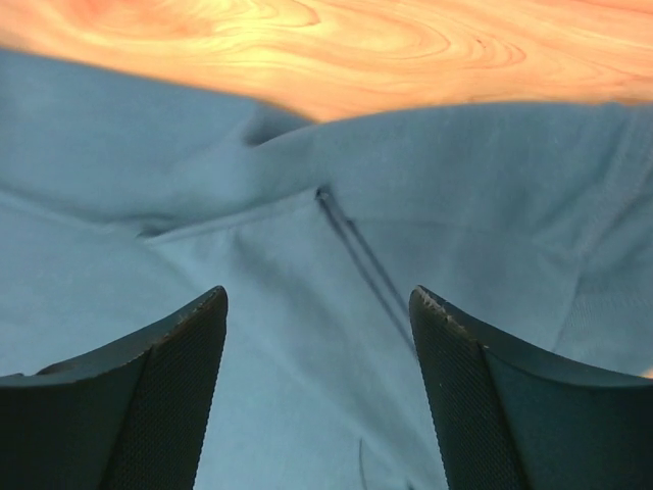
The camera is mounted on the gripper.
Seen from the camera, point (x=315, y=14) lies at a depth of 18.8 cm.
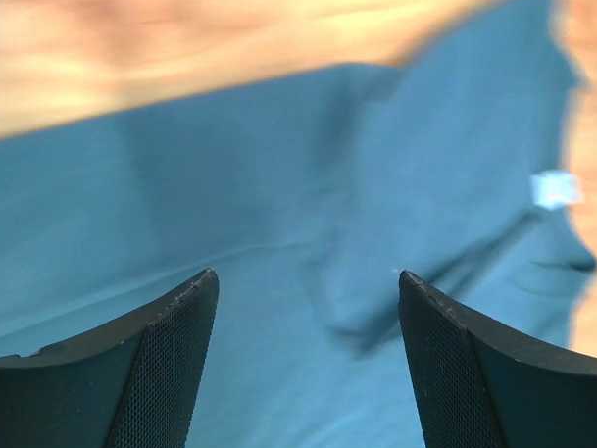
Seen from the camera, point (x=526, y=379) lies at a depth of 6.0 cm.
